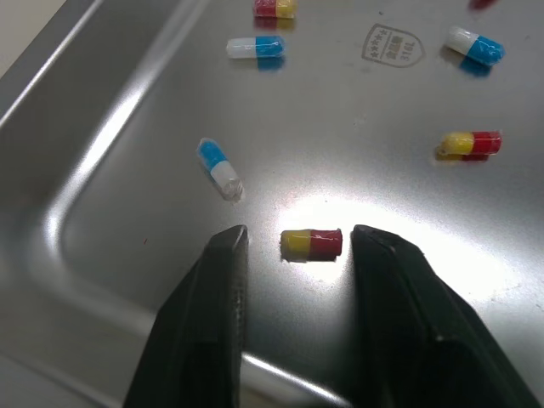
Since the red-yellow capsule at x=312, y=243 won't move, the blue-white capsule at x=218, y=167 must go to the right in the image to meet it.
Vertical direction in the photo, the red-yellow capsule at x=312, y=243 to the blue-white capsule at x=218, y=167: up.
